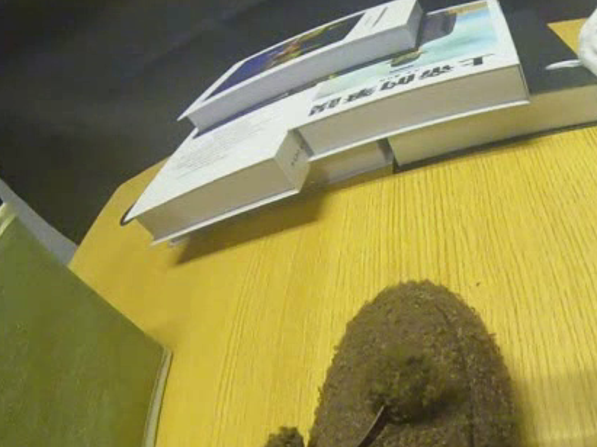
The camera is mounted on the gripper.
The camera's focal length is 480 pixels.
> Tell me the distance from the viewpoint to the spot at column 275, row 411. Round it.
10 inches.
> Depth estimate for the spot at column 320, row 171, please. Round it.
14 inches.
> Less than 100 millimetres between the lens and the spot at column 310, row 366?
No.
